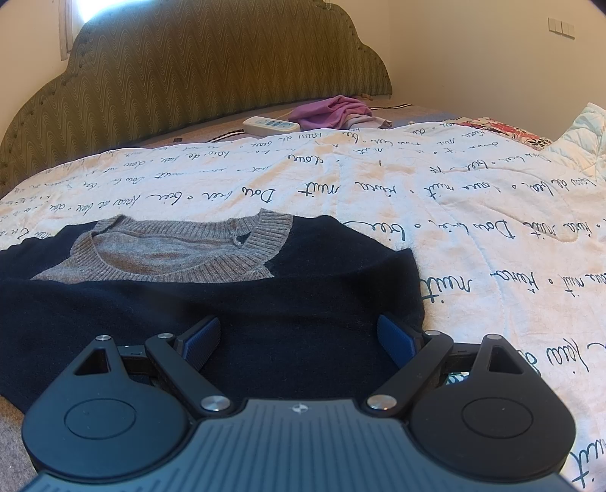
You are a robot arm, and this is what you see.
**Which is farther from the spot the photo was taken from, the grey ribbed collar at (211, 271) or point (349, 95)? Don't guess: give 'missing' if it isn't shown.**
Point (349, 95).

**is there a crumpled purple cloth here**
Yes.

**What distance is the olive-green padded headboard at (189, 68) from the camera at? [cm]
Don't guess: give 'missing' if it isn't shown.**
78.7 cm.

